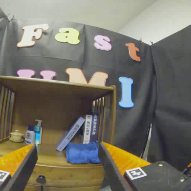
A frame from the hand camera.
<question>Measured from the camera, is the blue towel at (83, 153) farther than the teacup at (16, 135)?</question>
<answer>no</answer>
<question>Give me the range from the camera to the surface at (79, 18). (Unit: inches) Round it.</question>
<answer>62 inches</answer>
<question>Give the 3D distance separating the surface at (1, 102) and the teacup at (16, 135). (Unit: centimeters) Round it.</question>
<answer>25 centimeters</answer>
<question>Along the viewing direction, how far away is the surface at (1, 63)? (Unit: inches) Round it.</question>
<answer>30 inches</answer>
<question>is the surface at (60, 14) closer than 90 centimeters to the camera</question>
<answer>no</answer>
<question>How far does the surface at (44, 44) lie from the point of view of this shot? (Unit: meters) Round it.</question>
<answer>0.96 meters</answer>
